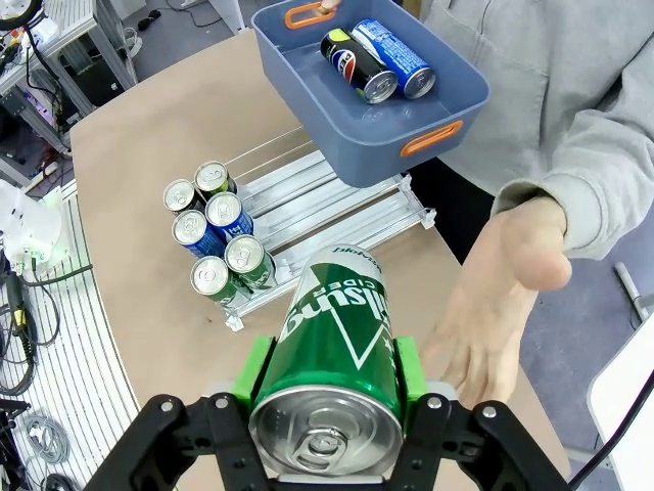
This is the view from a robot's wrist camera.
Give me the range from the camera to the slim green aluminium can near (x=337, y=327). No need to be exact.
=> The slim green aluminium can near (x=337, y=327) sits about 12 cm away.
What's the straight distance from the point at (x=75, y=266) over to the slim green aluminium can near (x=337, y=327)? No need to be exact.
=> My estimate is 90 cm.
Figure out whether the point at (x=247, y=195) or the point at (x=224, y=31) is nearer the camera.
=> The point at (x=247, y=195).
